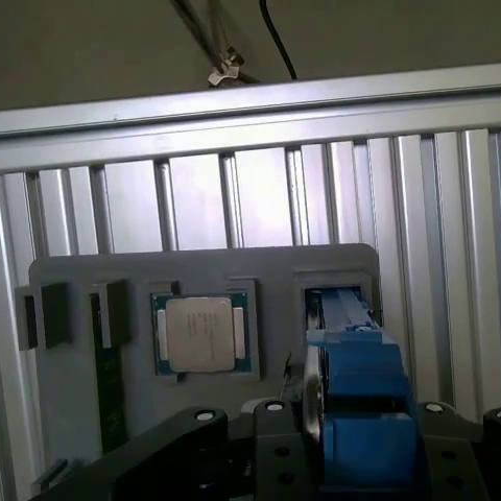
Compared to 7 centimeters, is the small silver chip @ x=199, y=323 wider? Return a boolean.
False
How far does the small silver chip @ x=199, y=323 lie from the point of view of this shot?
The photo places the small silver chip @ x=199, y=323 at a depth of 22.7 centimeters.
